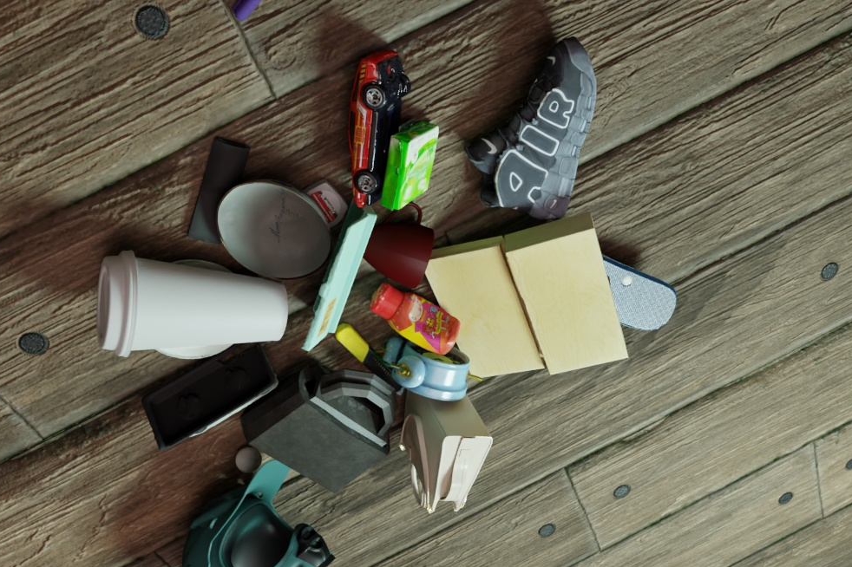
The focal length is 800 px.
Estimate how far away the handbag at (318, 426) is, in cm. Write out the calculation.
Opposite edges: (274, 389), (388, 453)
Real span across the view: about 19.8 cm
Span in the image = sqrt((388 - 274)^2 + (453 - 389)^2) = 131 px
Distance from the camera = focal length * real span / span in the image = 800 * 19.8 / 131 = 120.9 cm
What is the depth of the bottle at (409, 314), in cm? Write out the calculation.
Opposite edges: (371, 297), (456, 342)
Real span across the view: about 14.0 cm
Span in the image = sqrt((456 - 371)^2 + (342 - 297)^2) = 96 px
Distance from the camera = focal length * real span / span in the image = 800 * 14.0 / 96 = 116.7 cm
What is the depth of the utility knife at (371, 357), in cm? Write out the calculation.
Opposite edges: (337, 326), (400, 389)
Real span across the view: about 13.7 cm
Span in the image = sqrt((400 - 337)^2 + (389 - 326)^2) = 89 px
Distance from the camera = focal length * real span / span in the image = 800 * 13.7 / 89 = 123.1 cm
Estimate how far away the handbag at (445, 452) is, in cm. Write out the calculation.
Opposite edges: (431, 399), (431, 513)
Real span across the view: about 17.7 cm
Span in the image = 513 - 399 = 114 px
Distance from the camera = focal length * real span / span in the image = 800 * 17.7 / 114 = 124.2 cm
